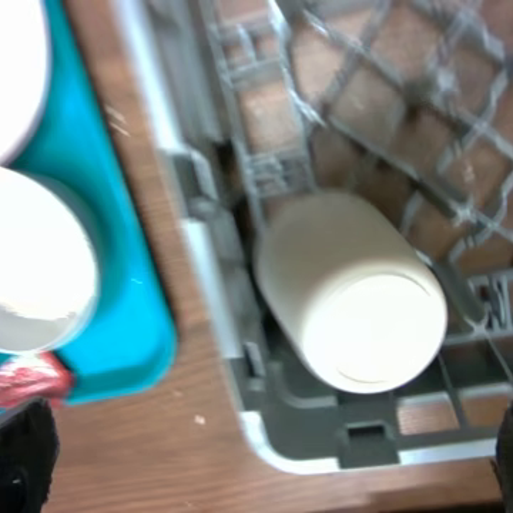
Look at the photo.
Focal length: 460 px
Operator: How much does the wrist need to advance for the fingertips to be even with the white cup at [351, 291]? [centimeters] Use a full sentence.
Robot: The forward offset of the white cup at [351, 291] from the gripper's fingertips along the tool axis is 6.9 centimeters.
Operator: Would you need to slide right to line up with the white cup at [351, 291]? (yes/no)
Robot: yes
